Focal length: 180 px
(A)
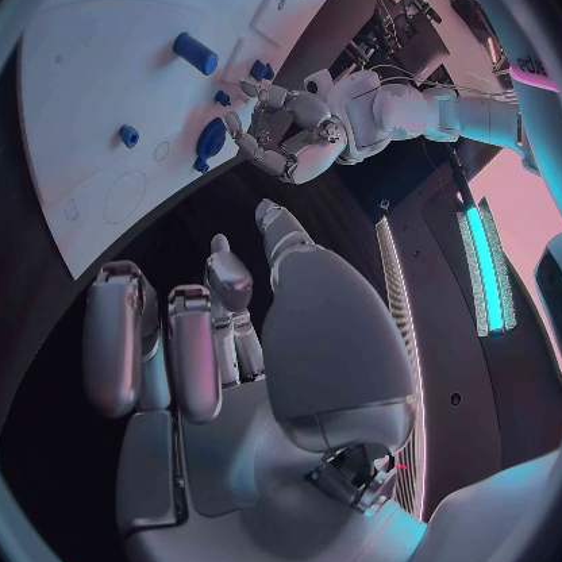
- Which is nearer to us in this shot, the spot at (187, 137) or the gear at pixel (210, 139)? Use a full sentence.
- Measured from the camera, the closer of the spot at (187, 137) and the gear at pixel (210, 139) is the spot at (187, 137).
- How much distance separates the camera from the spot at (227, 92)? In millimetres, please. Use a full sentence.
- In camera coordinates, the spot at (227, 92) has a depth of 197 millimeters.
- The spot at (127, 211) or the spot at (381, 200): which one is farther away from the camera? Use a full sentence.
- Of the spot at (127, 211) and the spot at (381, 200), the one with the larger depth is the spot at (381, 200).
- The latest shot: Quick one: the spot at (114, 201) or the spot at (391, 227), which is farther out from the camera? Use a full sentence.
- Ranking the spot at (391, 227) and the spot at (114, 201) by depth, the farther comes out as the spot at (391, 227).
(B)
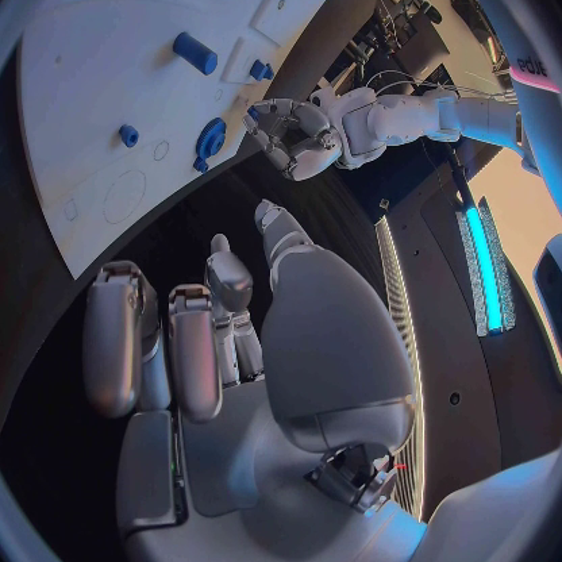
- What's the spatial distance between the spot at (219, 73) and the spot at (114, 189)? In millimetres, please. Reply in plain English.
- Straight-line distance, the spot at (219, 73) to the spot at (114, 189): 164 millimeters.
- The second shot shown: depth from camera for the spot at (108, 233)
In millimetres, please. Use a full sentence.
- The range from the camera to the spot at (108, 233) is 159 millimeters.
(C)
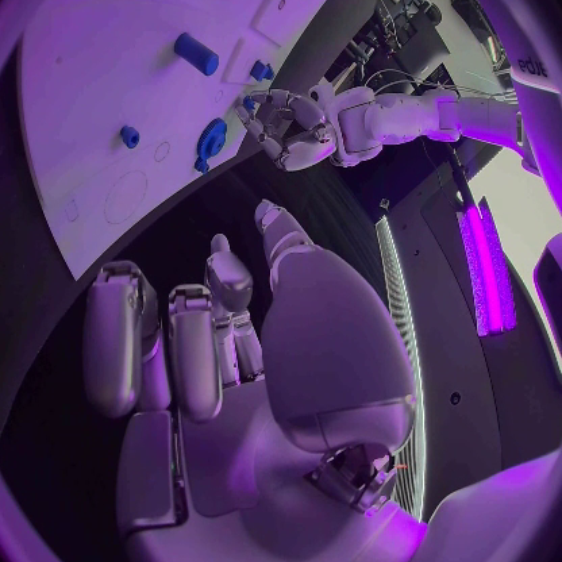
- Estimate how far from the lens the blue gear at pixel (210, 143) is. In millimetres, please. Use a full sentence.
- Measured from the camera, the blue gear at pixel (210, 143) is 237 millimeters away.
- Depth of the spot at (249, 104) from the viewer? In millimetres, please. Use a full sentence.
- From where the picture was taken, the spot at (249, 104) is about 234 millimeters away.
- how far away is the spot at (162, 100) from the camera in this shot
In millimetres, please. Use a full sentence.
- The spot at (162, 100) is at a depth of 117 millimeters.
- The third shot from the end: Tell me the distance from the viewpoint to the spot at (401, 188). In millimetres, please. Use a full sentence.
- In camera coordinates, the spot at (401, 188) has a depth of 3070 millimeters.
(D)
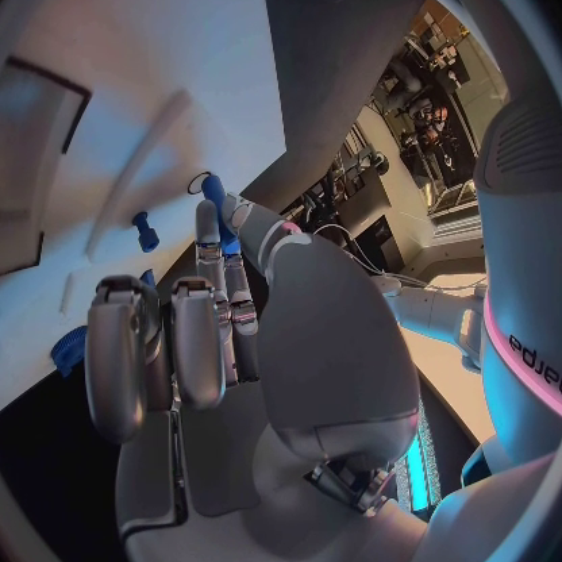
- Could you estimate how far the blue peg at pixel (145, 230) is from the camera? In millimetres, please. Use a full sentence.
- The distance from the camera to the blue peg at pixel (145, 230) is 97 millimeters.
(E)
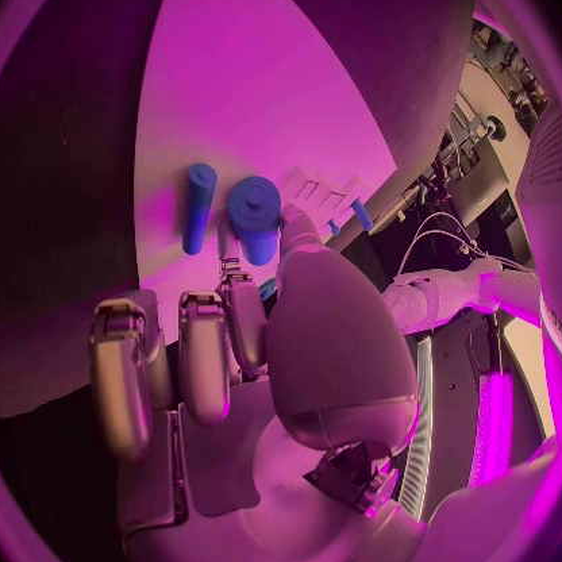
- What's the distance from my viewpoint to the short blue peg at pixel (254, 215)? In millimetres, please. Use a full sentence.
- The short blue peg at pixel (254, 215) lies at roughly 109 millimeters from the camera.
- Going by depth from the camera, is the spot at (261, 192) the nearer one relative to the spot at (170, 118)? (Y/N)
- N
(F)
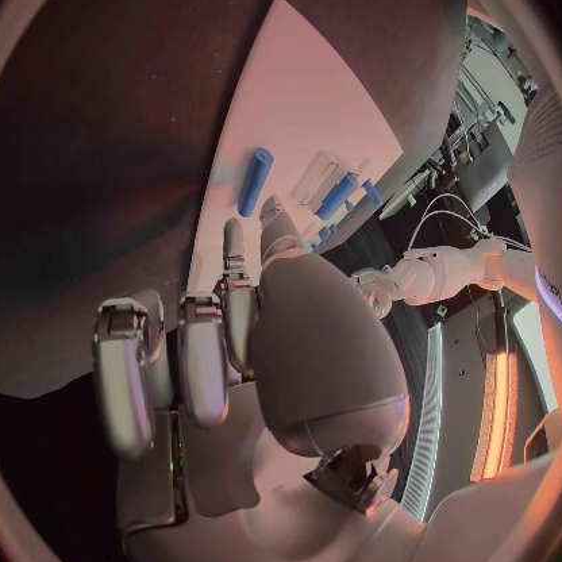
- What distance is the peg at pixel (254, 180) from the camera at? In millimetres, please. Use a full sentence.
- The estimated depth of the peg at pixel (254, 180) from the camera is 121 millimeters.
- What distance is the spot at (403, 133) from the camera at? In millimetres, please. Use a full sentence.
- The range from the camera to the spot at (403, 133) is 230 millimeters.
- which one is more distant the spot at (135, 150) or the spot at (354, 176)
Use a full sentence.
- As for the spot at (135, 150) and the spot at (354, 176), the farther away is the spot at (354, 176).
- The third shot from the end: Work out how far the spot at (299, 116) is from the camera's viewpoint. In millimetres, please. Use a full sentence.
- The distance between the lens and the spot at (299, 116) is 162 millimeters.
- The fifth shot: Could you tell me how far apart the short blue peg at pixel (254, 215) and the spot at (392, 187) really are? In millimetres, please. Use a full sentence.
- From the short blue peg at pixel (254, 215) to the spot at (392, 187) it is 461 millimeters.
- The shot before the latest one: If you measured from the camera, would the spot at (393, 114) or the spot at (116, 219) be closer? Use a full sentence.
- Between the spot at (393, 114) and the spot at (116, 219), the one closer to the camera is the spot at (116, 219).
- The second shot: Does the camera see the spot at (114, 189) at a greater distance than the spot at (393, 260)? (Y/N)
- N
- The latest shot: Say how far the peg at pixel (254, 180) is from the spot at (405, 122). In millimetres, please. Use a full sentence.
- The spot at (405, 122) lies at a distance from the peg at pixel (254, 180) of about 273 millimeters.
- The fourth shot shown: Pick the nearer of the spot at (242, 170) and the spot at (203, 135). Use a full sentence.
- Weighing the spot at (242, 170) against the spot at (203, 135) for camera distance, the nearer is the spot at (203, 135).
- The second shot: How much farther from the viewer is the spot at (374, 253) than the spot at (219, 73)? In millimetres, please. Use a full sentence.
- Relative to the spot at (219, 73), the spot at (374, 253) is further back by 2429 millimeters.
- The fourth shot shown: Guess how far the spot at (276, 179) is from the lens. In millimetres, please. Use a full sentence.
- From the lens, the spot at (276, 179) is about 291 millimeters away.
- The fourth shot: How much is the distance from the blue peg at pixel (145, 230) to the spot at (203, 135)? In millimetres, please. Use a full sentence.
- The distance separating the blue peg at pixel (145, 230) and the spot at (203, 135) is roughly 62 millimeters.
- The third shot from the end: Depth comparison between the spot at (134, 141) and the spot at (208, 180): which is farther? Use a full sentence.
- Of the spot at (134, 141) and the spot at (208, 180), the one farther from the camera is the spot at (208, 180).
